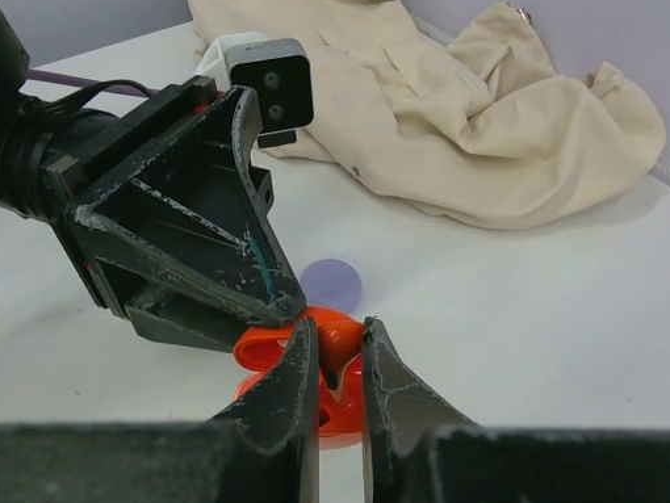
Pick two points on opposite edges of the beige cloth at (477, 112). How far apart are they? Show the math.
True size ≈ 50.6 cm
Endpoints: (191, 3), (642, 175)
Apparent size = √((642 - 191)² + (175 - 3)²) = 483 px
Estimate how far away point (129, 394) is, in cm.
34.6
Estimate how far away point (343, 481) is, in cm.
32.1
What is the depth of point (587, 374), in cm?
37.8
